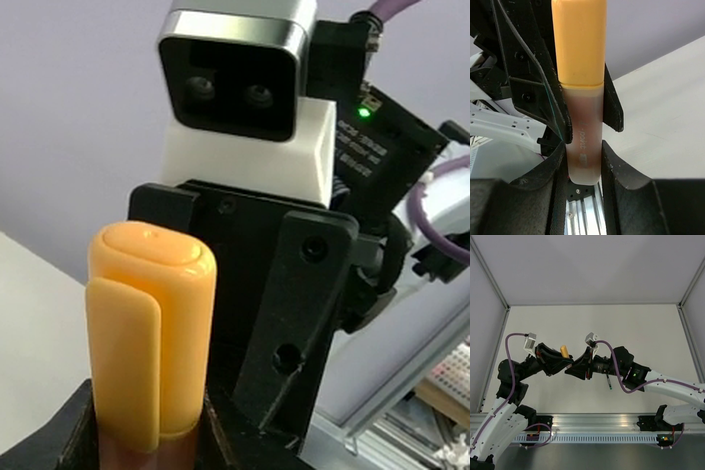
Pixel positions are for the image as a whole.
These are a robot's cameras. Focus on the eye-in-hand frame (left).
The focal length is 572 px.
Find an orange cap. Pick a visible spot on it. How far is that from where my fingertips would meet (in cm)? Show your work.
Where the fingertips would meet: pixel (146, 389), depth ≈ 14.9 cm
Orange cap: pixel (148, 316), depth ≈ 10.0 cm
Ahead = object depth − fingertip depth = 10.0 − 14.9 = -4.9 cm
Right of the fingertips ≈ 0.1 cm
Down from the fingertips ≈ -1.9 cm
Straight-line distance = √(ahead² + right² + down²) = √((-4.9)² + 0.1² + (-1.9)²) = 5.3 cm
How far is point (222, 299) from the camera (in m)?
0.191
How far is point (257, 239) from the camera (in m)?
0.182
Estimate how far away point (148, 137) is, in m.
0.807
